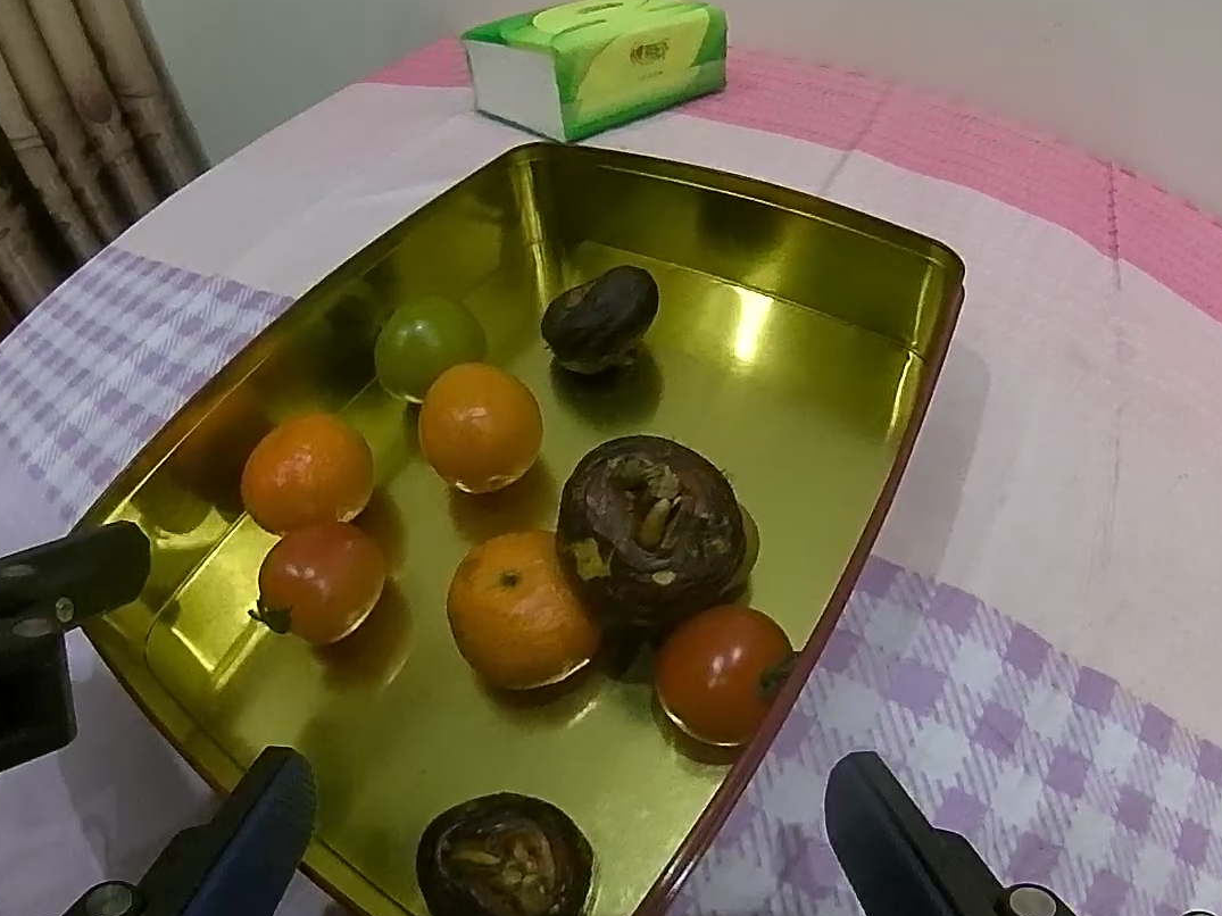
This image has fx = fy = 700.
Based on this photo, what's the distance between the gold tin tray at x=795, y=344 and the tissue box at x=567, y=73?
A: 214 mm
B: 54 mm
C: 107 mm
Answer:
A
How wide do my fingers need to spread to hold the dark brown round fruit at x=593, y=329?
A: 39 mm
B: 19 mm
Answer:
A
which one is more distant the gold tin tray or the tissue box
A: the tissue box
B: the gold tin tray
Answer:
A
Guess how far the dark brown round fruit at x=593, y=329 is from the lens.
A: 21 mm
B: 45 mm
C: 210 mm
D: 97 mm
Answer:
C
